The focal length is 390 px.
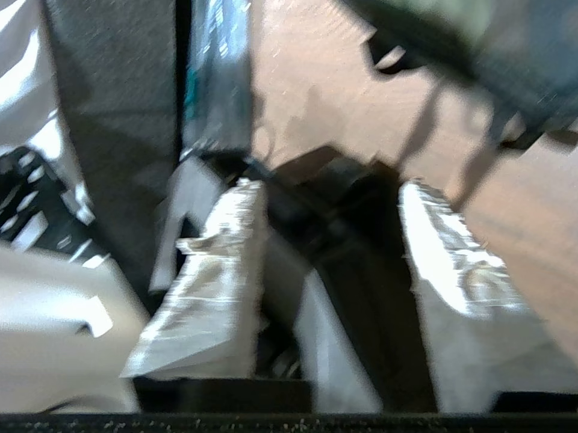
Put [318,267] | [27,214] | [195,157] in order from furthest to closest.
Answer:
[27,214]
[195,157]
[318,267]

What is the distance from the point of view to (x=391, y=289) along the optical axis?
0.42 metres

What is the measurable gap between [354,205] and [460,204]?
0.473 feet

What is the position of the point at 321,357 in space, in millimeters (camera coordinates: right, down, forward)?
(32, 141, 385)

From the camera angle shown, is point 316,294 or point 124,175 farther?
point 124,175

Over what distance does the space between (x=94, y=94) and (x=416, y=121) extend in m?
0.57

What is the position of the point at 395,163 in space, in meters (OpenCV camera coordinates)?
(0.157, -0.079, 0.570)

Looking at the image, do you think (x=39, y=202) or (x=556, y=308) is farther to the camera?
(x=39, y=202)

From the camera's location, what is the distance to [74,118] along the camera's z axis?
714mm

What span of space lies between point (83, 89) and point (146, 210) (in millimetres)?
308

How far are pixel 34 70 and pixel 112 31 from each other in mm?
141

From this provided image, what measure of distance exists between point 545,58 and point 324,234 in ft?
0.79

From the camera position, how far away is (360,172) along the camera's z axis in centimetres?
52.5

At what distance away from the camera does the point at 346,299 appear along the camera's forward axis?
370mm

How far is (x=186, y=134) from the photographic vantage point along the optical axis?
841mm

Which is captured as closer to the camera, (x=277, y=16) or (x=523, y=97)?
(x=523, y=97)

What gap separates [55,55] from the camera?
64.3 cm

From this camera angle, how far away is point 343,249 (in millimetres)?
393

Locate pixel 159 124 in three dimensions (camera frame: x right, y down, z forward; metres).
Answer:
(-0.272, -0.194, 0.822)

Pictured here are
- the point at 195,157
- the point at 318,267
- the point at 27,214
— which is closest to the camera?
the point at 318,267

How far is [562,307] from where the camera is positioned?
0.44 meters

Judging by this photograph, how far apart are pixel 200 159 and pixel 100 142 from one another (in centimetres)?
39.3

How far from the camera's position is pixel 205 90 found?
78.9cm
